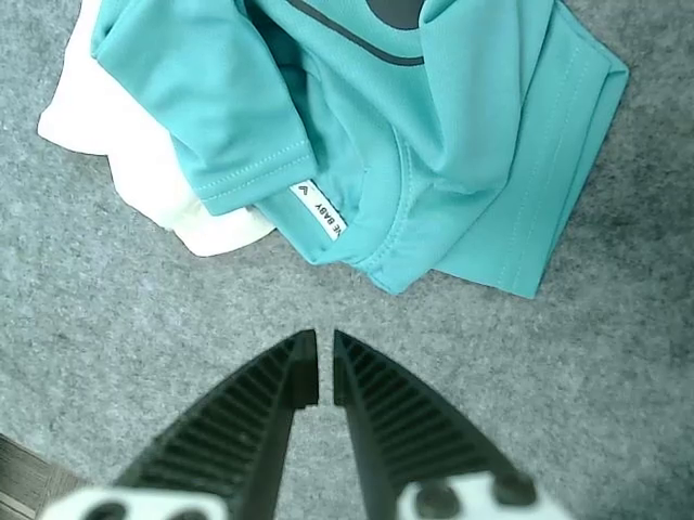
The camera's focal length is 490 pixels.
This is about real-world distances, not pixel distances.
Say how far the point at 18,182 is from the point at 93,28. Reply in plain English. Measured in 3D, the distance from the point at 18,182 to the point at 93,28 is 131 millimetres.
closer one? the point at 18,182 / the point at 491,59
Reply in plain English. Depth-wise, of the point at 18,182 and the point at 491,59, the nearer is the point at 491,59.
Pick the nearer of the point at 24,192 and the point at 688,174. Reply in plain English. Between the point at 24,192 and the point at 688,174, the one that comes first in depth is the point at 688,174.
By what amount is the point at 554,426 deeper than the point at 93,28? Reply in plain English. Measured from the camera, the point at 554,426 sits behind the point at 93,28 by 35 millimetres.
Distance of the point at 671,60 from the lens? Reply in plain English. Along the camera's viewing axis, the point at 671,60 is 210 millimetres out.
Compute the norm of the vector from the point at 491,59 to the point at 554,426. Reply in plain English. The point at 554,426 lies at a distance from the point at 491,59 of about 168 millimetres.
